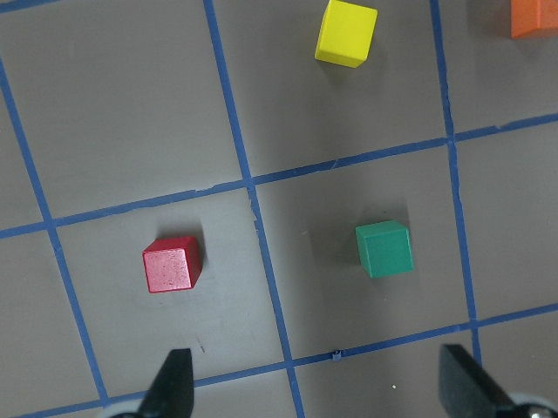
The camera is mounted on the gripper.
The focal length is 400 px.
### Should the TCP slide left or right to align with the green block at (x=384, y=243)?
right

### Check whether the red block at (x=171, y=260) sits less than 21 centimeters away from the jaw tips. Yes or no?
no

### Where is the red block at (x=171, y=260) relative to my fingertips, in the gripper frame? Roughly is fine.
0.13 meters left, 0.03 meters down, 0.28 meters forward

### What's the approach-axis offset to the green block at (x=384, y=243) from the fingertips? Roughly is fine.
0.29 meters

